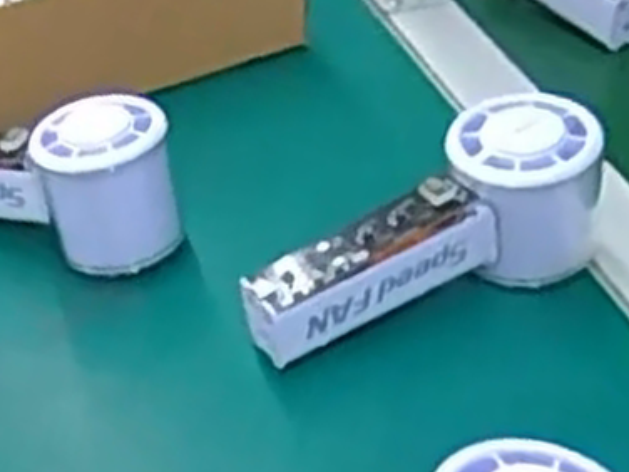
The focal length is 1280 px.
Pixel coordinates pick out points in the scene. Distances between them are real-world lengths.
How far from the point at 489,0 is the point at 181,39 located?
191 millimetres

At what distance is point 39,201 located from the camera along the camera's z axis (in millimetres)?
542

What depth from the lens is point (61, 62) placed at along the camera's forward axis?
0.649 meters

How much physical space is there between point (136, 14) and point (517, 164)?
0.813 feet

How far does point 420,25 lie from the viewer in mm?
726

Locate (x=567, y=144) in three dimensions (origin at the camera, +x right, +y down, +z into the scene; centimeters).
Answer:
(9.3, -3.4, 49.7)

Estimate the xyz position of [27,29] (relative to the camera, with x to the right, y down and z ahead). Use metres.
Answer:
(-0.142, -0.102, 0.620)

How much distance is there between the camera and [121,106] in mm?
532

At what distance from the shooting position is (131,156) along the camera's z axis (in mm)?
513

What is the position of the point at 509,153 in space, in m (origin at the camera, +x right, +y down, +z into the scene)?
(0.072, -0.031, 0.501)

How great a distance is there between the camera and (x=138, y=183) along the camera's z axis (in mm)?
518

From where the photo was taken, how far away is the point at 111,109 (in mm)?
533

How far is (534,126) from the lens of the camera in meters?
0.508

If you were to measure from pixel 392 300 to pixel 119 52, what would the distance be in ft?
0.800

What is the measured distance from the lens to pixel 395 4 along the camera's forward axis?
28.79 inches
